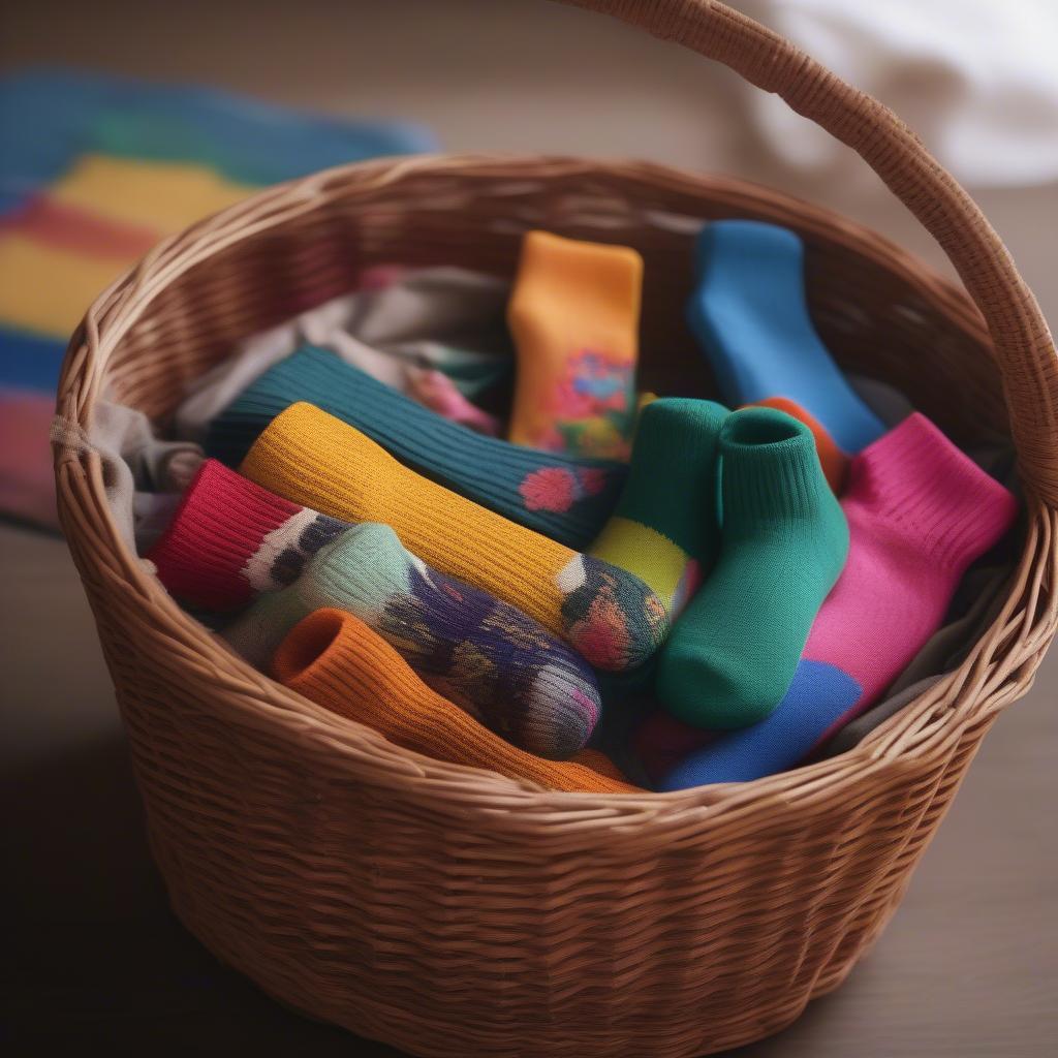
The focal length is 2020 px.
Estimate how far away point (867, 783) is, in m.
0.736
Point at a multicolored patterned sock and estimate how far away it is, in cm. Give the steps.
Location: (461, 534)
Edge pixels: (262, 433), (660, 641)
Span in the image = sqrt((660 - 262)^2 + (641 - 433)^2) = 449 px
Real span: about 18.6 cm
Depth = focal length * real span / span in the image = 2020 * 18.6 / 449 = 83.7 cm
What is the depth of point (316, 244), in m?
0.994
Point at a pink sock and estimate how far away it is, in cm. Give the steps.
Location: (869, 597)
Edge pixels: (745, 781), (967, 457)
Span in the image = sqrt((967 - 745)^2 + (781 - 457)^2) = 393 px
Real span: about 16.9 cm
Depth = focal length * real span / span in the image = 2020 * 16.9 / 393 = 86.9 cm
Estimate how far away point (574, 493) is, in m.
0.899
